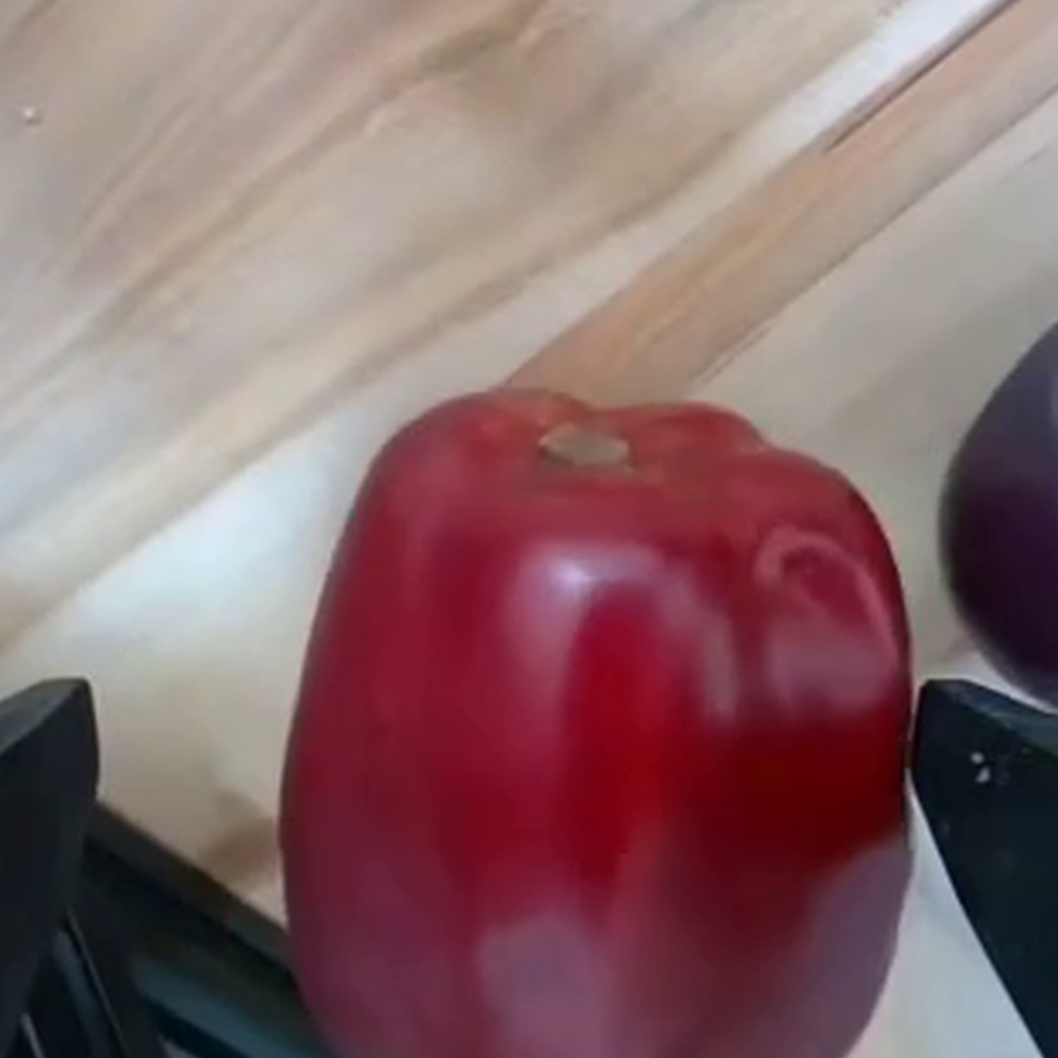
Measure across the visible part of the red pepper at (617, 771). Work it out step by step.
True size ≈ 6.4 cm
Endpoints: (285, 765), (906, 778)
Apparent size = √((906 - 285)² + (778 - 765)²) = 621 px
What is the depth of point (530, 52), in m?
0.12
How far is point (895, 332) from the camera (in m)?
0.14
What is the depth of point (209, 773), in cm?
17.6
